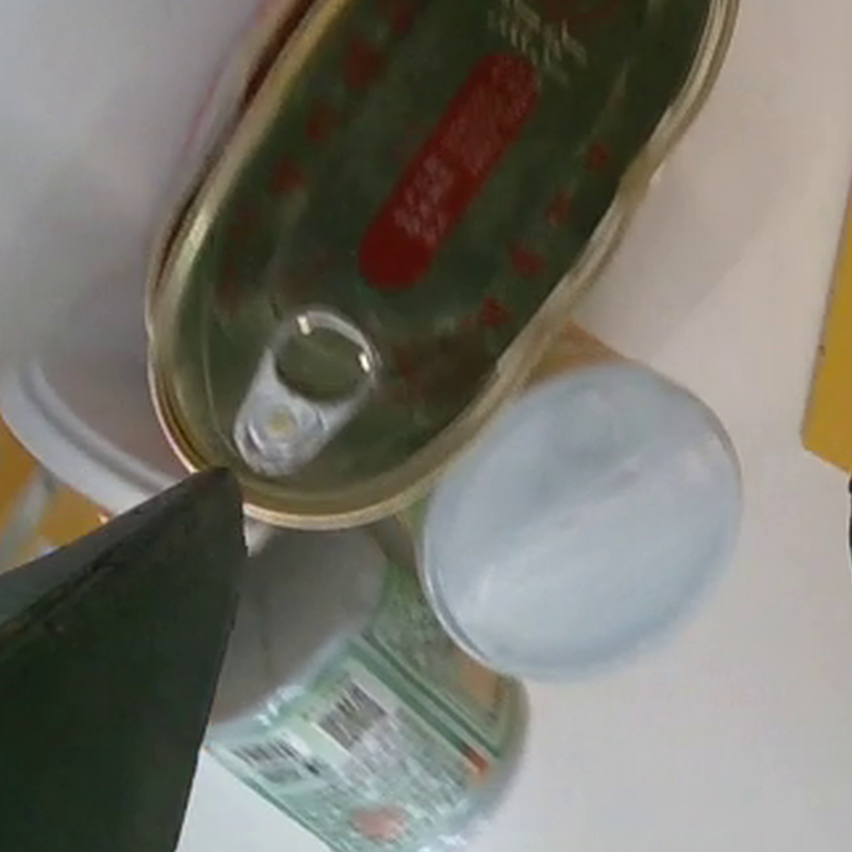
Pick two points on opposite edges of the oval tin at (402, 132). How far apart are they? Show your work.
Actual size ≈ 7.2 cm
Opposite edges: (282, 53), (601, 265)
Apparent size = √((601 − 282)² + (265 − 53)²) = 383 px
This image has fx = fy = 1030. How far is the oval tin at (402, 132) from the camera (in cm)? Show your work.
Depth = focal length × actual size ÷ apparent size = 1030 × 7.2 ÷ 383 = 19.4 cm
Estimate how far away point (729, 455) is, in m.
0.233
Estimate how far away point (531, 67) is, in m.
0.193
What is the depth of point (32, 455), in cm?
20.5
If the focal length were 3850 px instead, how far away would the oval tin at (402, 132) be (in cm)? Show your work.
Depth = focal length × actual size ÷ apparent size = 3850 × 7.2 ÷ 383 = 72.4 cm
